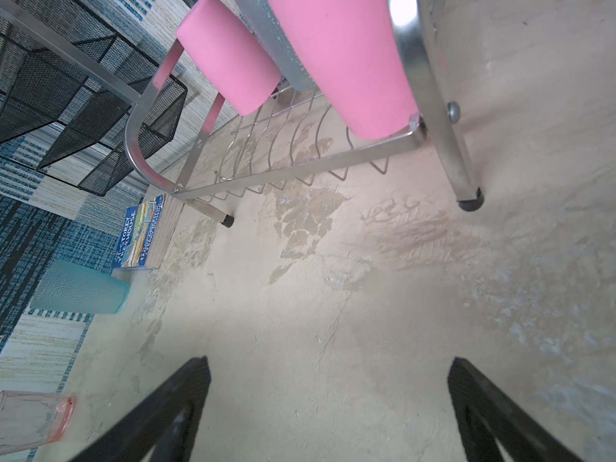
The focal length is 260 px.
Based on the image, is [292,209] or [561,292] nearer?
[561,292]

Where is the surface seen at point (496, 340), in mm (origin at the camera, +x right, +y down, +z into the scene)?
(108, 58, 141)

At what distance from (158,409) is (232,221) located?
12.61 inches

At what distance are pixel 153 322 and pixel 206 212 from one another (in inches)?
7.59

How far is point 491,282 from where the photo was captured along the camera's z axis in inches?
5.98

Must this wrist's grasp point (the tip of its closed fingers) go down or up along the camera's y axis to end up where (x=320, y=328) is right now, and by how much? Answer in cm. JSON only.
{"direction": "down", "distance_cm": 2.8}

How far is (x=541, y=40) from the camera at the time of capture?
0.19 meters

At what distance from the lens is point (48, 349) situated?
24.37 inches

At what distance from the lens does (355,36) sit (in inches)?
5.13

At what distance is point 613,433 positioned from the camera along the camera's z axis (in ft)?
0.34

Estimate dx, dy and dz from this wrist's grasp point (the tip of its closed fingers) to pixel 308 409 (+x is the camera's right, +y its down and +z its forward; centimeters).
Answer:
(-0.6, 7.8, 10.6)

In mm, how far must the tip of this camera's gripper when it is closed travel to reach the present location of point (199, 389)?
43

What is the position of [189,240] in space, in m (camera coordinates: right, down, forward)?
(-0.195, 0.015, 0.453)

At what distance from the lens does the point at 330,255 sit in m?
0.24

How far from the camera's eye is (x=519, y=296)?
141mm

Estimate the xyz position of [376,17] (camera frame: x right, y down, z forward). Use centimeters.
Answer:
(3.5, -10.0, 12.6)

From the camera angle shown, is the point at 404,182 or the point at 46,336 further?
the point at 46,336

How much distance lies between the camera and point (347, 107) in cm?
16.9

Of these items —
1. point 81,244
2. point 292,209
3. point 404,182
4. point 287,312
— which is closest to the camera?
point 404,182

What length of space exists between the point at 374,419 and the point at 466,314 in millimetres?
87

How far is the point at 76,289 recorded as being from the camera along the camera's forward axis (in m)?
0.49

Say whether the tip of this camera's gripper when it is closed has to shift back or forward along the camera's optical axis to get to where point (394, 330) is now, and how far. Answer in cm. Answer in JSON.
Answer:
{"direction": "forward", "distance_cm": 8.5}

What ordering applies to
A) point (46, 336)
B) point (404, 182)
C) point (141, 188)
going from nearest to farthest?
point (404, 182), point (46, 336), point (141, 188)

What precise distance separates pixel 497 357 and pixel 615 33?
21.5 cm

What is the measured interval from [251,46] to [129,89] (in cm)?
14.1

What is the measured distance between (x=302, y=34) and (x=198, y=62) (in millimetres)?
227

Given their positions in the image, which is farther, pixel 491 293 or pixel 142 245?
pixel 142 245
